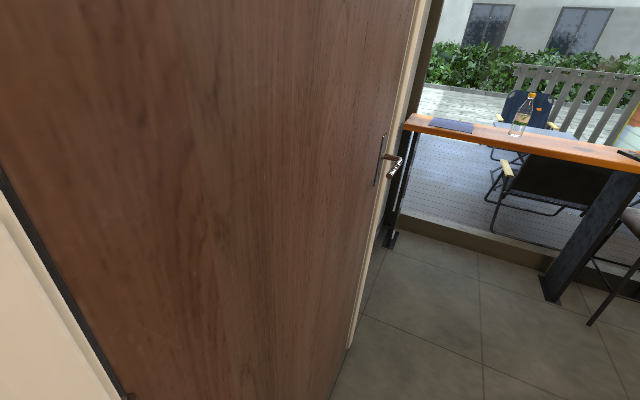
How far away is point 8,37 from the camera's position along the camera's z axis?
3.73 inches

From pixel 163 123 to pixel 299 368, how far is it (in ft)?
1.989

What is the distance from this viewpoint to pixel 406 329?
1.484 metres

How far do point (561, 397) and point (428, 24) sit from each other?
76.51 inches

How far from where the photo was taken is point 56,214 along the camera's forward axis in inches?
4.77

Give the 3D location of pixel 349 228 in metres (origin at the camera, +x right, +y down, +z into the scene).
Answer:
(0.071, 0.069, 0.684)

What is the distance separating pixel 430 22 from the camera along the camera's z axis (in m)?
1.590

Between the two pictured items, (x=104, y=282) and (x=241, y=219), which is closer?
(x=104, y=282)

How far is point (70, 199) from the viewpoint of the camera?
12.4 centimetres

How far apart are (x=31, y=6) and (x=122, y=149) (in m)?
0.059

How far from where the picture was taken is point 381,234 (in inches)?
85.73

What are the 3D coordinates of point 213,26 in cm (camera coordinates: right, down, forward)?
(-6.3, -10.3, 16.8)

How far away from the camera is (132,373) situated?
0.184 metres

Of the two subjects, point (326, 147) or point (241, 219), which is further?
point (326, 147)

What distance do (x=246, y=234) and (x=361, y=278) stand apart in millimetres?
935

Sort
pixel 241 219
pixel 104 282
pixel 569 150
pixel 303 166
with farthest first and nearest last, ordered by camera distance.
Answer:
pixel 569 150 → pixel 303 166 → pixel 241 219 → pixel 104 282

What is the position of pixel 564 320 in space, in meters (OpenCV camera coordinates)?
(1.385, 0.683, 1.607)

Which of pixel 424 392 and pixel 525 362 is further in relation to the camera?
pixel 525 362

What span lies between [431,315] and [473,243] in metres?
0.765

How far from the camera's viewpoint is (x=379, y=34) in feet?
1.561

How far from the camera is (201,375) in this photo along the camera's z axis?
10.25 inches

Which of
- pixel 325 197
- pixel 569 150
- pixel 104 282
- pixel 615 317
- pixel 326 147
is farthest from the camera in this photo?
pixel 615 317

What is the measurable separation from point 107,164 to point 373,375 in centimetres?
143.3
